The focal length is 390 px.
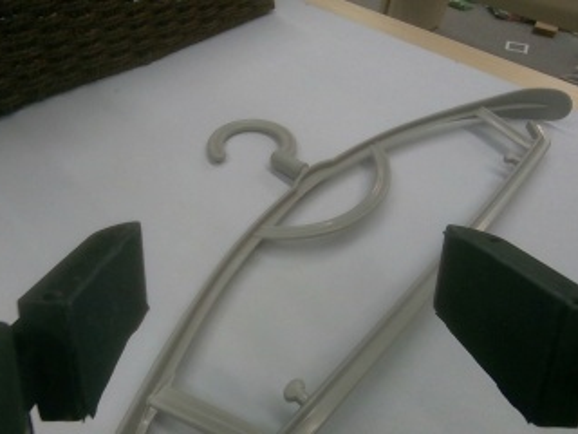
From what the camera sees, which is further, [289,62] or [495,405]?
[289,62]

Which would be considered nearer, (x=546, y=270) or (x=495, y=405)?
(x=546, y=270)

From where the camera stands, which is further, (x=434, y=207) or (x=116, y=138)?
(x=116, y=138)

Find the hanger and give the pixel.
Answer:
(324, 217)

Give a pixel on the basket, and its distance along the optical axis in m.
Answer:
(51, 46), 0.290 m

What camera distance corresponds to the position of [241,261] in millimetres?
216

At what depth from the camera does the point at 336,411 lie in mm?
174

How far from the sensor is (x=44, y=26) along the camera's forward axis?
0.28m

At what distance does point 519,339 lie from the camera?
0.08 meters

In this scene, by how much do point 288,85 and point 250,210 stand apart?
155mm

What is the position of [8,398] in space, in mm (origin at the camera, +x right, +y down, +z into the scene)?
(-35, 23, 46)

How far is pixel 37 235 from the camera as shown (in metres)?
0.22

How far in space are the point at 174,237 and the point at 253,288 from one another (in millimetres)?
58

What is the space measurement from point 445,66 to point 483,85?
0.04m

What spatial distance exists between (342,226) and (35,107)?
0.27 m

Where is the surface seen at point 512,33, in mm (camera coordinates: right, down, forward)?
(1084, -898, 2012)

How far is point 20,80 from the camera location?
28.6 cm

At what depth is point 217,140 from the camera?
11.37 inches

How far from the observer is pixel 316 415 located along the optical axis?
0.16m
